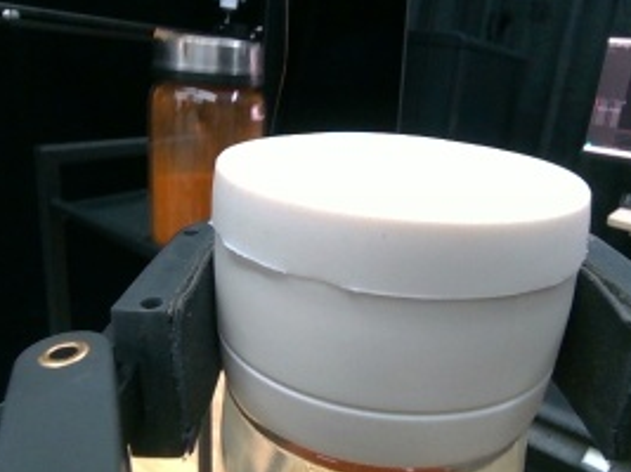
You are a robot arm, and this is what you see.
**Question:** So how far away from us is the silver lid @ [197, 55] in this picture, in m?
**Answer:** About 0.234 meters

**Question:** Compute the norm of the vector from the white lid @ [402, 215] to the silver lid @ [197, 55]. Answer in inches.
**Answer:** About 7.9 inches

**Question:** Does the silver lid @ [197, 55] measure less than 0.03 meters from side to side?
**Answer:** Yes

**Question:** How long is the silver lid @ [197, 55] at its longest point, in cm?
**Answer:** About 4.9 centimeters

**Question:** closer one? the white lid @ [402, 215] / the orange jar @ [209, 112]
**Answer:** The white lid

